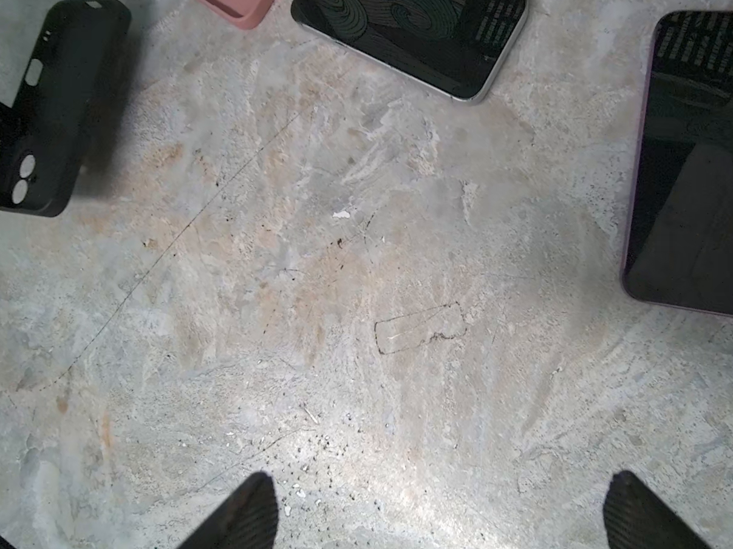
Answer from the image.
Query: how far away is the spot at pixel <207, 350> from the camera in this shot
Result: 29.1 centimetres
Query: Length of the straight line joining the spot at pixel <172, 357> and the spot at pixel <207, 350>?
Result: 2.8 centimetres
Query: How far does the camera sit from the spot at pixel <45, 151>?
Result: 32.0 centimetres
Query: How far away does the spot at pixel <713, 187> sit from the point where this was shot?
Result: 17.7 centimetres
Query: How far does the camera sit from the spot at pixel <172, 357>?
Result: 30.0 centimetres
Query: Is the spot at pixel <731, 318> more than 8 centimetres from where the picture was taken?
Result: yep
